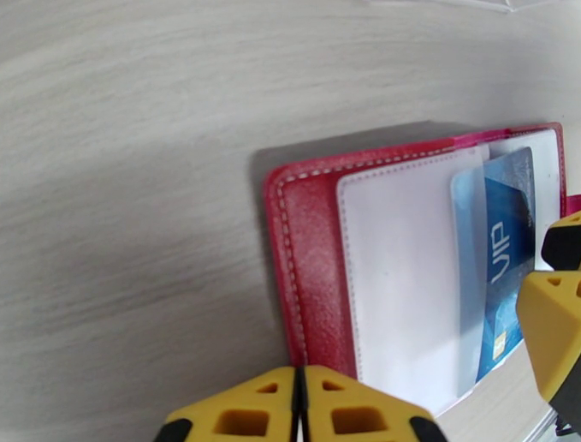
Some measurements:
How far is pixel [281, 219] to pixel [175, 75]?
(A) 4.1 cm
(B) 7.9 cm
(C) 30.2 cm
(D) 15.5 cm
(A)
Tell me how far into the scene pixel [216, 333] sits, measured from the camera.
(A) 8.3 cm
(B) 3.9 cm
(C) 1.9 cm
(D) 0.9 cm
(A)
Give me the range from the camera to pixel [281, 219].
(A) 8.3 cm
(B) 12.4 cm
(A)
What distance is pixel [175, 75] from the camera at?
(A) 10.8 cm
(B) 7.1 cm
(B)
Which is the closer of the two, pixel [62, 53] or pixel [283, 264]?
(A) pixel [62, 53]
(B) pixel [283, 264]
(A)
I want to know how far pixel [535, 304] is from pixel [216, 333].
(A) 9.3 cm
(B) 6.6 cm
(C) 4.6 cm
(A)
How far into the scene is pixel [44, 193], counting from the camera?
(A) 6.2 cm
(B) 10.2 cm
(A)
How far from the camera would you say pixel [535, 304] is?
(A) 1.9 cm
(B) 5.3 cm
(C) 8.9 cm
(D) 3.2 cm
(C)
